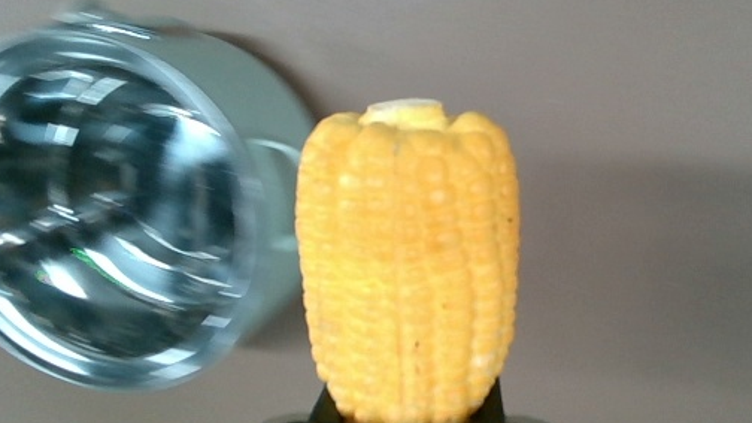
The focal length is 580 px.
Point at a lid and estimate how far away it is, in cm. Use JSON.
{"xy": [141, 142], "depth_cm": 41.9}
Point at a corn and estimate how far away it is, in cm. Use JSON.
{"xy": [409, 196], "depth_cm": 10.9}
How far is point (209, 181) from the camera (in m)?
0.417
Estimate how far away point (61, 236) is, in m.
0.420
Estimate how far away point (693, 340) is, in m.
0.464
